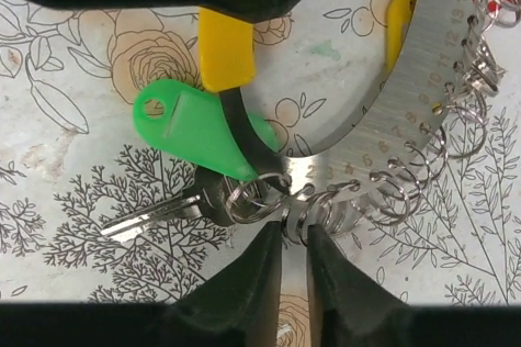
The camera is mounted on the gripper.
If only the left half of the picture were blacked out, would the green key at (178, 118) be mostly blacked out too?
Yes

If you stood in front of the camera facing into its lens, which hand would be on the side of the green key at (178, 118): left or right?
Right

